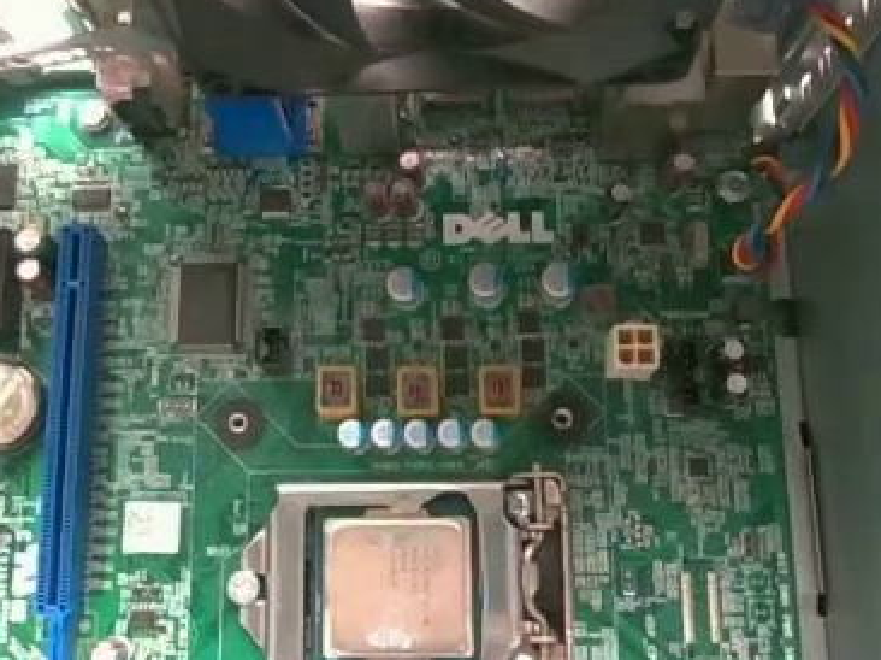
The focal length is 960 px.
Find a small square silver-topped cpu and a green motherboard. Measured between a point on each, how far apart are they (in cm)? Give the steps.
Small square silver-topped cpu: pixel (393, 569), depth ≈ 19.8 cm
Green motherboard: pixel (297, 297), depth ≈ 21.7 cm
Gap in the image plane ≈ 6.2 cm
Depth gap = 21.7 - 19.8 = 1.9 cm
Distance = √(gap in the image plane² + depth gap²) = √(6.2² + 1.9²) = 6.5 cm
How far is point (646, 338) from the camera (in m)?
0.203
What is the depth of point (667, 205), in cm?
21.7
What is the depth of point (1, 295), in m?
0.212
